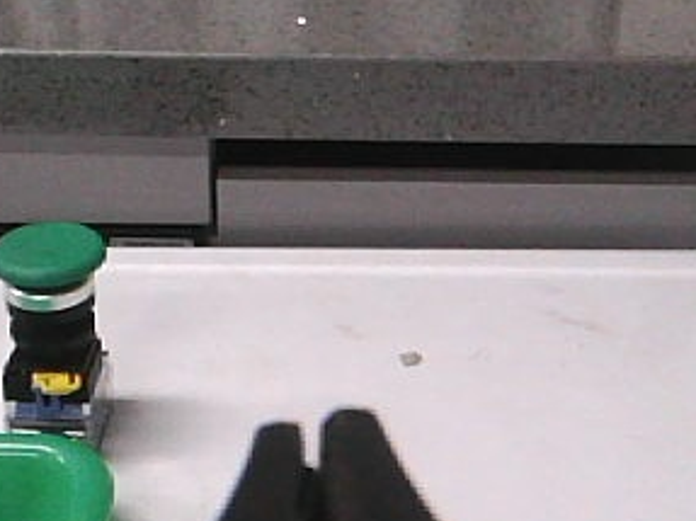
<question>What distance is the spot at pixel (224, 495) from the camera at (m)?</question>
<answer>0.409</answer>
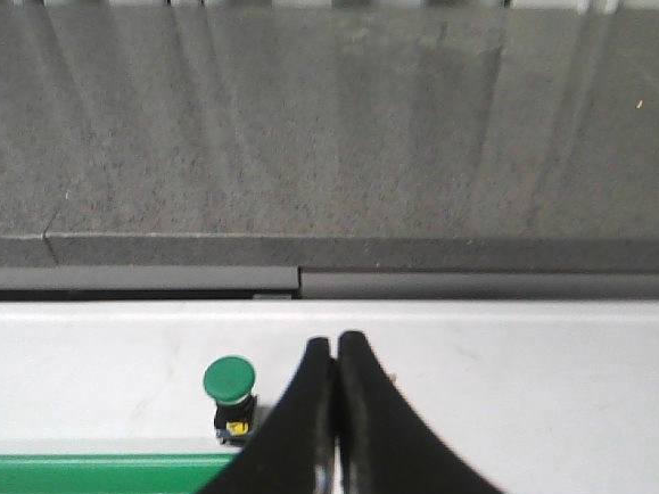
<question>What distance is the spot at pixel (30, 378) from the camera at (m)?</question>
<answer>0.517</answer>
